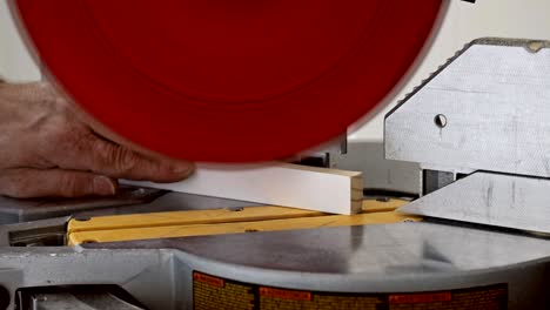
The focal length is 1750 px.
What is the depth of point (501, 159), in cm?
111.3
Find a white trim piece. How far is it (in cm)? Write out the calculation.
Location: (275, 187)
Edges: (125, 180), (362, 189)
Apparent size = sqrt((362 - 125)^2 + (189 - 180)^2) = 237 px
Physical size: about 16.5 cm
Depth = focal length * physical size / apparent size = 1750 * 16.5 / 237 = 121.8 cm
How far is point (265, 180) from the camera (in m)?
1.220
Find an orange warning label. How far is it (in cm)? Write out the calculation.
Location: (421, 297)
Edges: (389, 298), (451, 295)
Apparent size = sqrt((451 - 389)^2 + (298 - 295)^2) = 62 px
Physical size: about 3.7 cm
Depth = focal length * physical size / apparent size = 1750 * 3.7 / 62 = 104.4 cm
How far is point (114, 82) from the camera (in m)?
0.928
